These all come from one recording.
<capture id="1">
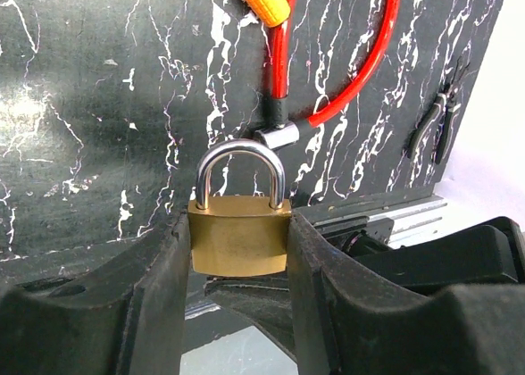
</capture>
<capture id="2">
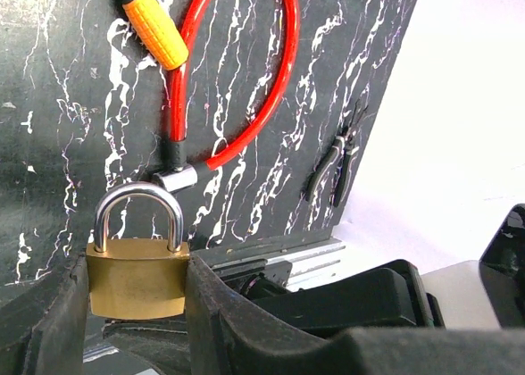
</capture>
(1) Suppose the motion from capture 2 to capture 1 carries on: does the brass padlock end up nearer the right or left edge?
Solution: right
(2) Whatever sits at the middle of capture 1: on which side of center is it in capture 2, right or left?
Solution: left
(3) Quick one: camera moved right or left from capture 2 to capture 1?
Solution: left
